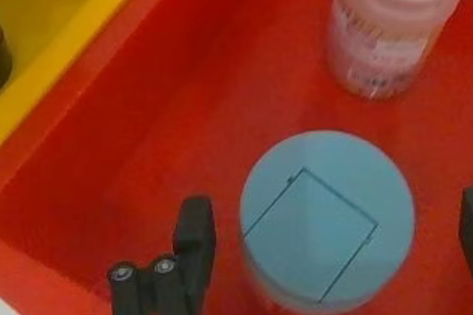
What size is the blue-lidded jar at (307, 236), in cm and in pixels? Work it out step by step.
True size ≈ 5.0 cm
Edge pixels: (261, 283), (386, 158)
Size in the image = √((386 - 261)² + (283 - 158)²) = 177 px
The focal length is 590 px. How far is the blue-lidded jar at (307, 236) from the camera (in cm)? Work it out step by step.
Distance = focal length × true size / size in the image = 590 × 5.0 / 177 = 16.7 cm
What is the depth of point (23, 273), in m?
0.164
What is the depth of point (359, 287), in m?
0.158
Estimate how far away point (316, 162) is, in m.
0.173
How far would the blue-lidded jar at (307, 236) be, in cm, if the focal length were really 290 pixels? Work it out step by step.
Distance = focal length × true size / size in the image = 290 × 5.0 / 177 = 8.2 cm
